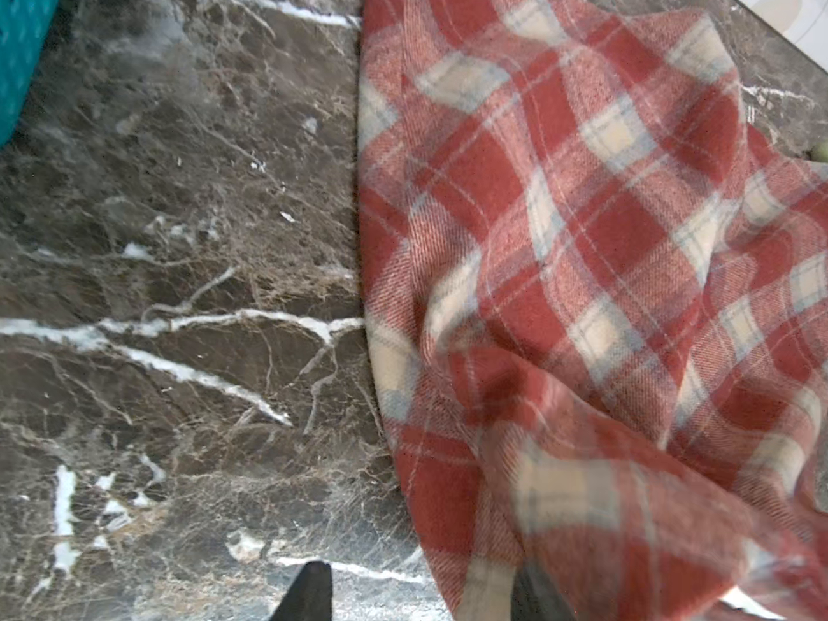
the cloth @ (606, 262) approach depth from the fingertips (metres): 0.203
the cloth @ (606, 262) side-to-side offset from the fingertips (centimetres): right by 12.1
